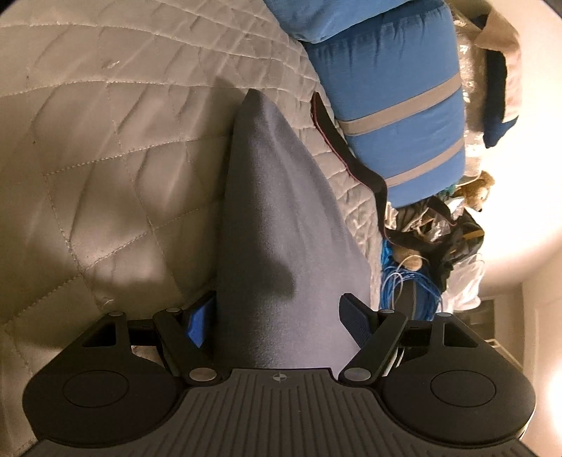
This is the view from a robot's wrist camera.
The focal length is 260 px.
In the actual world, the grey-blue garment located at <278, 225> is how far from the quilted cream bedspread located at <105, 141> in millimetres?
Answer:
107 millimeters.
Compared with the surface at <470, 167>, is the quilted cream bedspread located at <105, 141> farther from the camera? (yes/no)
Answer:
No.
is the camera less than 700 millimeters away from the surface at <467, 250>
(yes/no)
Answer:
No.
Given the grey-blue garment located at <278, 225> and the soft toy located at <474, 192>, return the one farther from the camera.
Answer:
The soft toy.
